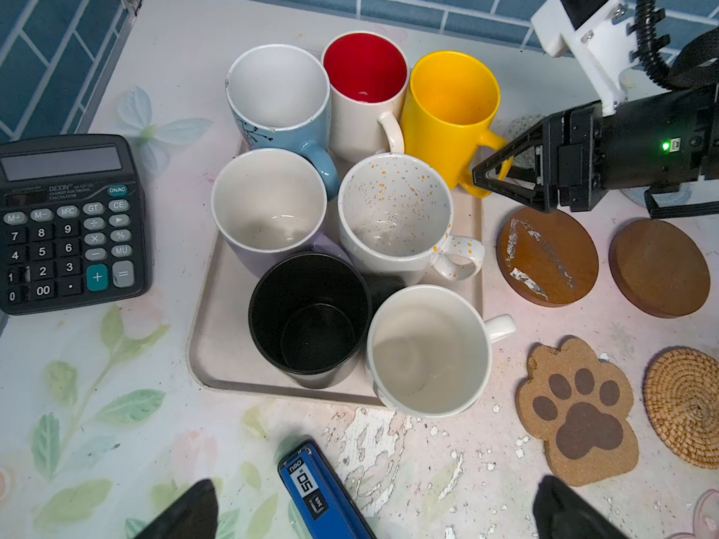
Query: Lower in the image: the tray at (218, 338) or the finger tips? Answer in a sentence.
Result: The finger tips are lower in the image.
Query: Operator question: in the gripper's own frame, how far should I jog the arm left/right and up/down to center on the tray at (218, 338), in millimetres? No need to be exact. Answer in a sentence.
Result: It's 142 mm to the left and 76 mm down.
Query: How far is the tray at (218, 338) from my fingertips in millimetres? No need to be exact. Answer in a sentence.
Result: Distance is 255 mm.
